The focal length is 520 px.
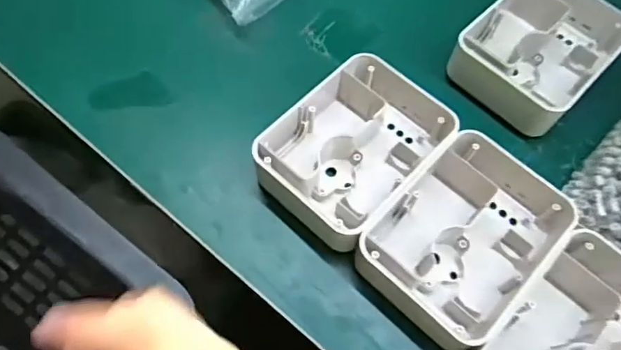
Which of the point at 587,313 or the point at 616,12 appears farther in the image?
the point at 616,12

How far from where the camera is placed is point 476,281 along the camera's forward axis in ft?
1.177

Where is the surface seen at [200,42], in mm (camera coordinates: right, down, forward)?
(-95, -114, 445)

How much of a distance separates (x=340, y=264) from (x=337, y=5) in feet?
0.817

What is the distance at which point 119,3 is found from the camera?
18.13 inches

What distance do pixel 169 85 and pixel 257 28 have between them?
3.64 inches

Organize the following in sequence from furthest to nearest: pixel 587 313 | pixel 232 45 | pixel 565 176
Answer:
pixel 232 45
pixel 565 176
pixel 587 313

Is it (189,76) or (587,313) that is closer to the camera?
(587,313)

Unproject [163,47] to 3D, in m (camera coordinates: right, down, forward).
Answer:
(-0.126, -0.110, 0.443)

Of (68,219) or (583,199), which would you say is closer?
(68,219)

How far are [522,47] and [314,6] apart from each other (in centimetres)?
18.3

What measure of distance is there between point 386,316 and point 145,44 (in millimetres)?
299

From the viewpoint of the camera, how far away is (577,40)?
0.453 meters

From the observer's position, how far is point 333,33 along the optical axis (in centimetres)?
45.9

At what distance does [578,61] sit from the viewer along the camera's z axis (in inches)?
17.15

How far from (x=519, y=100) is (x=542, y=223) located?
0.092 meters

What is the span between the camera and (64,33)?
0.445 m

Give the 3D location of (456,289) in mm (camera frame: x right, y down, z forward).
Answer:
(101, 79, 359)

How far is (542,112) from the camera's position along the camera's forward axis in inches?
15.04

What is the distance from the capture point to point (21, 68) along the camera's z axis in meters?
0.424

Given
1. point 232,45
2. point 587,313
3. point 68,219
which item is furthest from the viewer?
point 232,45

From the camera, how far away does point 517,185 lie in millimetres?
380

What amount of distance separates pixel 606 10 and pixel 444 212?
0.219 metres
